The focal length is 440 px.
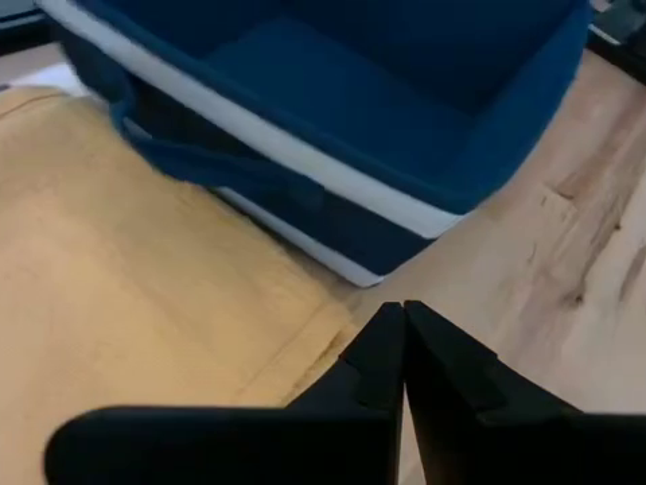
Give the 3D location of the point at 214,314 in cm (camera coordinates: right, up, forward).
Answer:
(-5.3, -3.6, 22.0)

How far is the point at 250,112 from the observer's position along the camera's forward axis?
19.5cm

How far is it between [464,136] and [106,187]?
0.297 metres

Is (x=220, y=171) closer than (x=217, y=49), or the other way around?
(x=220, y=171)

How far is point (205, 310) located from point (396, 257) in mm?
102

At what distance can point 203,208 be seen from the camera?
25.5cm

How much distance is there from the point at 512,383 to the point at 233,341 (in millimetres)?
169

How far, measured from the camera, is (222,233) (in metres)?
0.247

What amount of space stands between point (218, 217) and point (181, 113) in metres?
0.060

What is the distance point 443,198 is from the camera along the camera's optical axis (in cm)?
17.7

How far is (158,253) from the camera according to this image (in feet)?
0.757

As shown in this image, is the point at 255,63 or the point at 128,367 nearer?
the point at 128,367

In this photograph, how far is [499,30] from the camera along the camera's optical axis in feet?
1.169

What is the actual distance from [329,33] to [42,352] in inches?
14.55

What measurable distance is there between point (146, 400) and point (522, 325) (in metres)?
0.249

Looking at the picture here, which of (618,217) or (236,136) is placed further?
(618,217)

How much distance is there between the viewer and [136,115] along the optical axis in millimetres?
243

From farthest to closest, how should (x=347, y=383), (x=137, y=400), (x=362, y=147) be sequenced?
(x=362, y=147) → (x=137, y=400) → (x=347, y=383)

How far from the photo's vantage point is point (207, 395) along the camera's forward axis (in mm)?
197

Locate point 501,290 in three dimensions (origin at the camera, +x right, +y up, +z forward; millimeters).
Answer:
(134, -36, 319)

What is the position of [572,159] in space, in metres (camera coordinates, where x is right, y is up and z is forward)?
(0.256, 0.085, 0.431)

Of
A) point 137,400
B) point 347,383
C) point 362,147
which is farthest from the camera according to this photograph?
point 362,147

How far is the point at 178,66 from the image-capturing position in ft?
0.649
